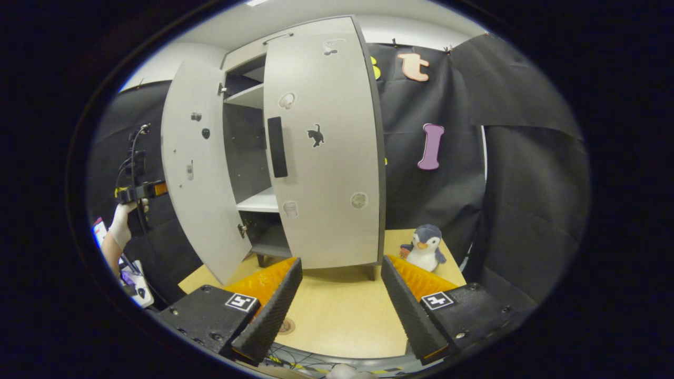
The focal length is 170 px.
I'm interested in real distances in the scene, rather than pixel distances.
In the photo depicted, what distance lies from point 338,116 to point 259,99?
41.1cm

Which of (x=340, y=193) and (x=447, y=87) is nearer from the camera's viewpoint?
(x=340, y=193)

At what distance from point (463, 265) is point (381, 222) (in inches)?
43.69

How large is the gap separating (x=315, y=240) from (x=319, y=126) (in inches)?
13.07

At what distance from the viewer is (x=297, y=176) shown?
15.12 inches

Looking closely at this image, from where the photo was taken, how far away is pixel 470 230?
842mm

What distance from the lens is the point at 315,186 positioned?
394 millimetres

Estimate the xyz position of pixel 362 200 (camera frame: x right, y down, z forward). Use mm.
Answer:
(60, 21, 409)

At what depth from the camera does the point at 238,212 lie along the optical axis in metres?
0.54

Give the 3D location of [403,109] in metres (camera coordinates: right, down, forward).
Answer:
(0.353, -0.511, 0.756)

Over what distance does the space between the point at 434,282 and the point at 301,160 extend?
0.36 m

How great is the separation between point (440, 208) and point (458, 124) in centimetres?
58.0

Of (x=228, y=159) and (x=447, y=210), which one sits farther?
(x=447, y=210)

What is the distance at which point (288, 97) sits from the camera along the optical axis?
1.058 feet

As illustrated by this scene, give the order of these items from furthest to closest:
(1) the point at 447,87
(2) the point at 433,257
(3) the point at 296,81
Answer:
(1) the point at 447,87, (2) the point at 433,257, (3) the point at 296,81

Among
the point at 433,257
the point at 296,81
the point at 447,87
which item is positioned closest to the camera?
the point at 296,81

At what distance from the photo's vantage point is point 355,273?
22.67 inches

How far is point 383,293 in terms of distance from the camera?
0.47 meters

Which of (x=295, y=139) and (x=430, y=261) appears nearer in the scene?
(x=295, y=139)

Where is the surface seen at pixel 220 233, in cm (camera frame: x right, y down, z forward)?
(-38.4, 14.9, 44.0)

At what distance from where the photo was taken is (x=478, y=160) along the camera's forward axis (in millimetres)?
719

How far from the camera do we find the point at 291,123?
1.128ft

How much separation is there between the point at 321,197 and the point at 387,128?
2.115 feet
